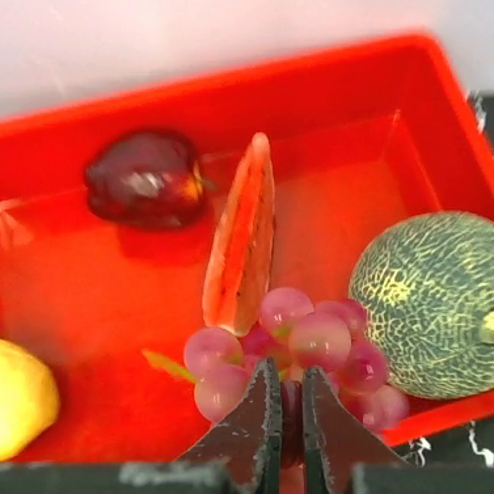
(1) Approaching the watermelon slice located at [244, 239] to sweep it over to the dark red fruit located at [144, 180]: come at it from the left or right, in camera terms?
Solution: Right.
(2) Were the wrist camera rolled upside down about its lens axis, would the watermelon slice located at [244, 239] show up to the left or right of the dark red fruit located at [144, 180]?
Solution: Left.
